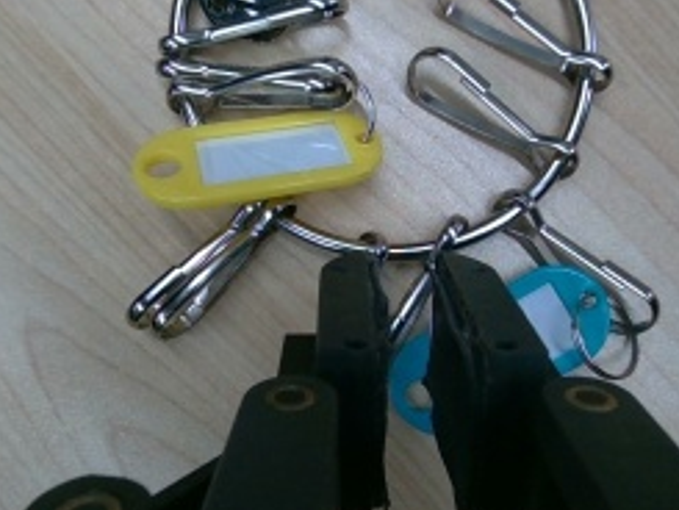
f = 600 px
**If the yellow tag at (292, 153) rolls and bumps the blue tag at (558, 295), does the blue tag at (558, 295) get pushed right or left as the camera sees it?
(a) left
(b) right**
b

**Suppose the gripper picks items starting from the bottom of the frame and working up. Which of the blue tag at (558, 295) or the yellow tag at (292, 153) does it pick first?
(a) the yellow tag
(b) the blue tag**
b

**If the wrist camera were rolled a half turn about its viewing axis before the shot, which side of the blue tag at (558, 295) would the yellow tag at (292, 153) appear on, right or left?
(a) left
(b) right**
b

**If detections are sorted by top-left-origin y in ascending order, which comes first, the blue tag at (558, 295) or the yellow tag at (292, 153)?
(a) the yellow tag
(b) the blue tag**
a

